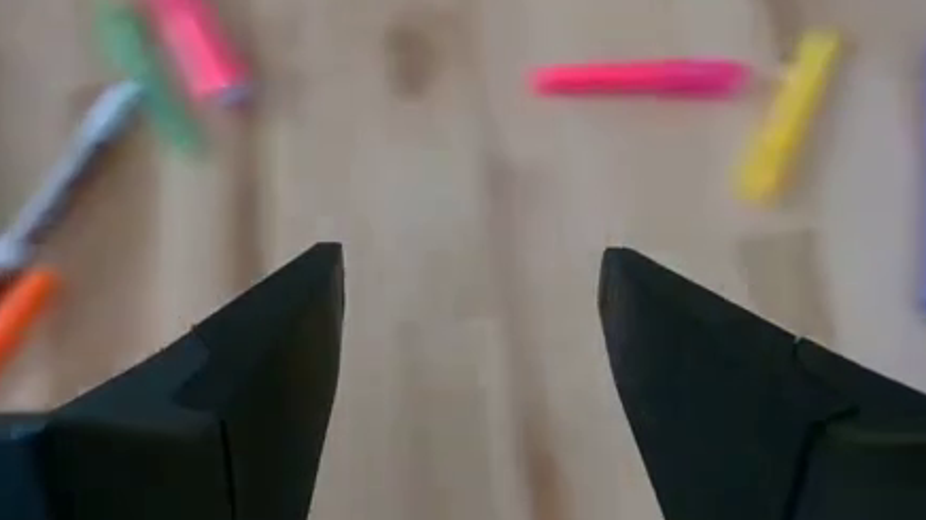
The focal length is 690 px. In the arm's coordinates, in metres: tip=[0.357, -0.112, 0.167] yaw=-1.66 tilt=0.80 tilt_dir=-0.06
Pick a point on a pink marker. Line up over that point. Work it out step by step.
Pink marker: at (209, 64)
Spot straight below the gripper: (468, 404)
Offset right in the picture ≈ -0.106 m
Offset up in the picture ≈ 0.135 m
Picture right, in the arm's axes = (cos(yaw), sin(yaw)) = (cos(-1.66), sin(-1.66)) = (-0.089, -0.996)
Picture up, in the arm's axes = (-sin(yaw), cos(yaw)) = (0.996, -0.089)
Move = offset right · picture right + offset up · picture up = -0.106 · (-0.089, -0.996) + 0.135 · (0.996, -0.089) = (0.144, 0.094) m
Target = tip + move = (0.357, -0.112) + (0.144, 0.094) = (0.501, -0.018) m
Distance to move = √(0.144² + 0.094²) = 0.172 m
Lined up before the move (within 0.02 m)? 0.172 ≥ 0.02, so no
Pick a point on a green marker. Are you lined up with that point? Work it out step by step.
Green marker: at (124, 37)
Spot straight below the gripper: (468, 404)
Offset right in the picture ≈ -0.152 m
Offset up in the picture ≈ 0.157 m
Picture right, in the arm's axes = (cos(yaw), sin(yaw)) = (cos(-1.66), sin(-1.66)) = (-0.089, -0.996)
Picture up, in the arm's axes = (-sin(yaw), cos(yaw)) = (0.996, -0.089)
Move = offset right · picture right + offset up · picture up = -0.152 · (-0.089, -0.996) + 0.157 · (0.996, -0.089) = (0.170, 0.137) m
Target = tip + move = (0.357, -0.112) + (0.170, 0.137) = (0.527, 0.025) m
Distance to move = √(0.170² + 0.137²) = 0.218 m
Lined up (within 0.02 m)? 0.218 ≥ 0.02, so no
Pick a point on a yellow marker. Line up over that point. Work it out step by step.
Yellow marker: at (774, 147)
Spot straight below the gripper: (468, 404)
Offset right in the picture ≈ 0.123 m
Offset up in the picture ≈ 0.093 m
Picture right, in the arm's axes = (cos(yaw), sin(yaw)) = (cos(-1.66), sin(-1.66)) = (-0.089, -0.996)
Picture up, in the arm's axes = (-sin(yaw), cos(yaw)) = (0.996, -0.089)
Move = offset right · picture right + offset up · picture up = 0.123 · (-0.089, -0.996) + 0.093 · (0.996, -0.089) = (0.082, -0.131) m
Target = tip + move = (0.357, -0.112) + (0.082, -0.131) = (0.439, -0.243) m
Distance to move = √(0.082² + (-0.131)²) = 0.155 m
Lined up before the move (within 0.02 m)? 0.155 ≥ 0.02, so no
